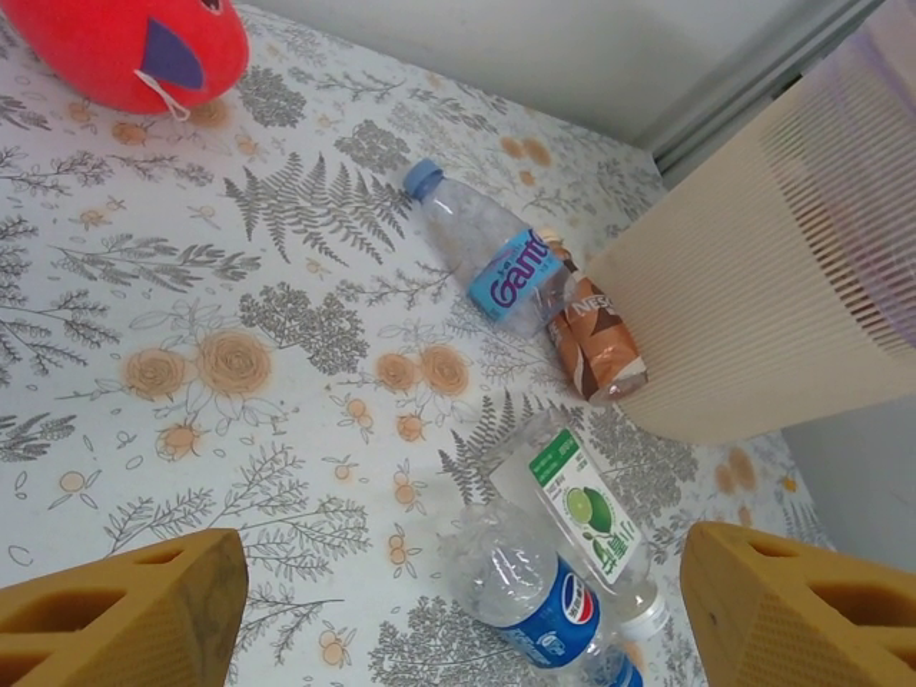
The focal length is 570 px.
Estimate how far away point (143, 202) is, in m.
0.33
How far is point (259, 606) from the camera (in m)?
0.28
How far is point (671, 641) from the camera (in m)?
0.42
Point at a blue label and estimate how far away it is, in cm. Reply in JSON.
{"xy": [525, 261], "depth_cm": 41.0}
